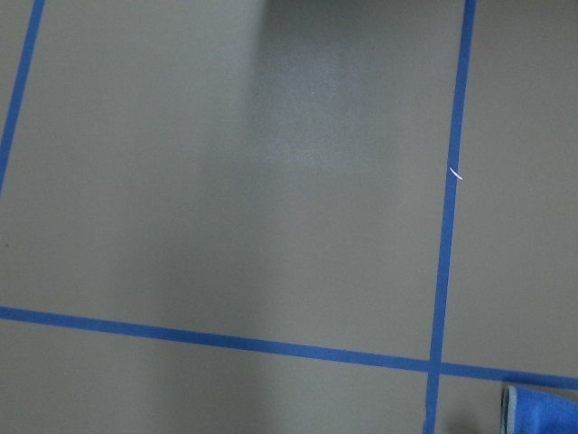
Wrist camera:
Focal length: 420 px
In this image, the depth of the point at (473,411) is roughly 35.3 cm.
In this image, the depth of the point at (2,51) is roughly 37.1 cm.
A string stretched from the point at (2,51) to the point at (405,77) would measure 36.2 cm.
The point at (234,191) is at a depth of 36.5 cm.
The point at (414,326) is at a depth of 35.8 cm.
